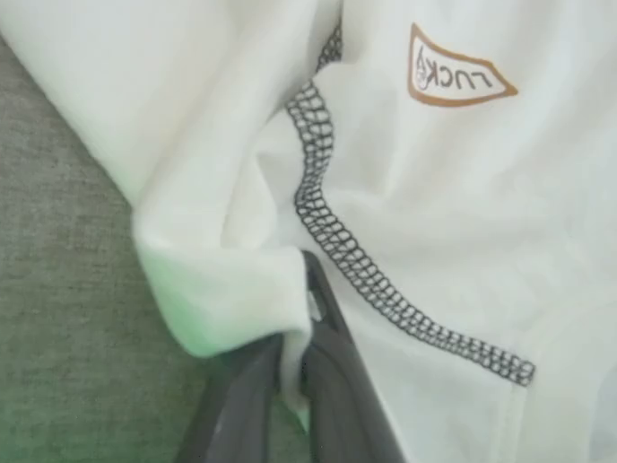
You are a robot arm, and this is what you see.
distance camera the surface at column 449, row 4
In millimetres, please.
About 139 mm.
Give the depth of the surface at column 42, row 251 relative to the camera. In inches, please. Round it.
About 3 in.
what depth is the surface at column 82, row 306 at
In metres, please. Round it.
About 0.08 m.
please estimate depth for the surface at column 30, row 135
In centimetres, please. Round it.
About 8 cm.
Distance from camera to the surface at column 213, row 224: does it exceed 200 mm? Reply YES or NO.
NO.
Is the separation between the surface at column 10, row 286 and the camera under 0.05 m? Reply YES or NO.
NO.
